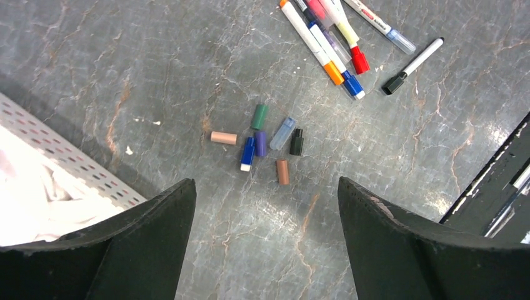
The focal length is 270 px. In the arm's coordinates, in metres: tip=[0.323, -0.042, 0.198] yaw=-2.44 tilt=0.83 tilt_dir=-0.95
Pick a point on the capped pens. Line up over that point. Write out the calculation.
Capped pens: at (320, 50)
Spot straight below the gripper: (254, 158)
Error right in the image ≈ 0.081 m
Error up in the image ≈ 0.132 m
Image right, in the arm's axes = (cos(yaw), sin(yaw)) = (cos(-2.44), sin(-2.44)) = (-0.764, -0.645)
Image up, in the arm's axes = (-sin(yaw), cos(yaw)) = (0.645, -0.764)
Move = error right · image right + error up · image up = 0.081 · (-0.764, -0.645) + 0.132 · (0.645, -0.764) = (0.023, -0.153) m
Goal = tip + move = (0.323, -0.042) + (0.023, -0.153) = (0.346, -0.195) m
Distance to move = √(0.023² + (-0.153)²) = 0.155 m
Lined up before the move (within 0.02 m)? 0.155 ≥ 0.02, so no
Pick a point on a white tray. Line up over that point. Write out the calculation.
White tray: at (62, 153)
Spot straight below the gripper: (254, 158)
Error right in the image ≈ -0.197 m
Error up in the image ≈ 0.011 m
Image right, in the arm's axes = (cos(yaw), sin(yaw)) = (cos(-2.44), sin(-2.44)) = (-0.764, -0.645)
Image up, in the arm's axes = (-sin(yaw), cos(yaw)) = (0.645, -0.764)
Move = error right · image right + error up · image up = -0.197 · (-0.764, -0.645) + 0.011 · (0.645, -0.764) = (0.158, 0.119) m
Goal = tip + move = (0.323, -0.042) + (0.158, 0.119) = (0.481, 0.077) m
Distance to move = √(0.158² + 0.119²) = 0.198 m
Lined up before the move (within 0.02 m)? 0.198 ≥ 0.02, so no
